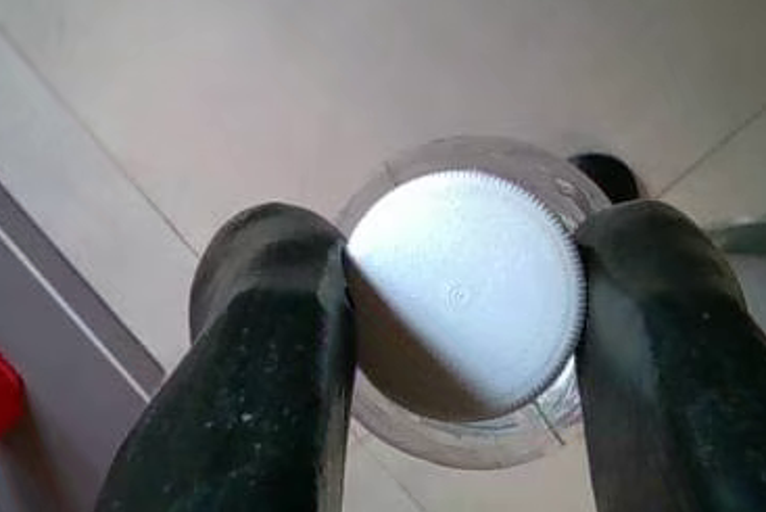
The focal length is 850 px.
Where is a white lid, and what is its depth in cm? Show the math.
Pixel: (466, 278)
Endpoints: (453, 173), (483, 419)
Apparent size = sqrt((483 - 453)^2 + (419 - 173)^2) = 248 px
Physical size ≈ 2.7 cm
Distance = focal length * physical size / apparent size = 850 * 2.7 / 248 = 9.3 cm
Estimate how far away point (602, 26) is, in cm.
62.7
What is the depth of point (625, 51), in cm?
62.6
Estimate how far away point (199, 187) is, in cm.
68.7
